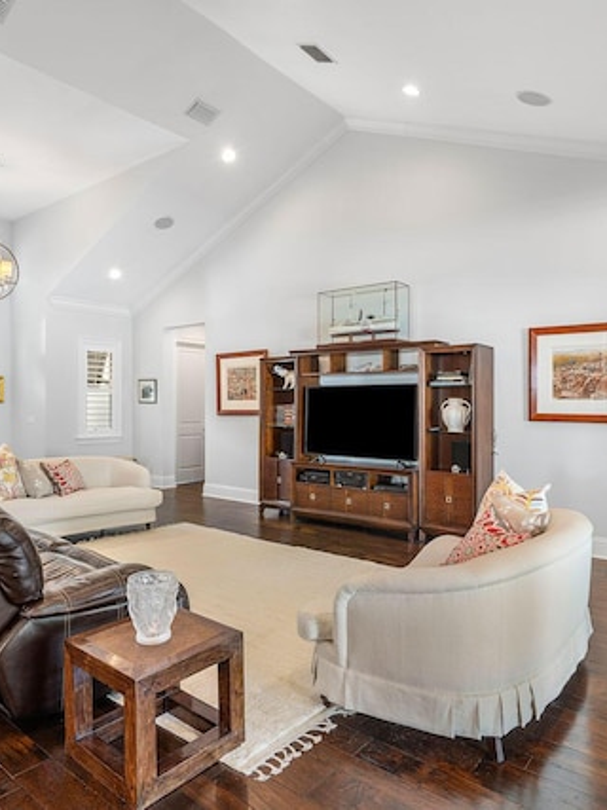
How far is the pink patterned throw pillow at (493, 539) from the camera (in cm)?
271.7
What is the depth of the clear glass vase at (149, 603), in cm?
209.0
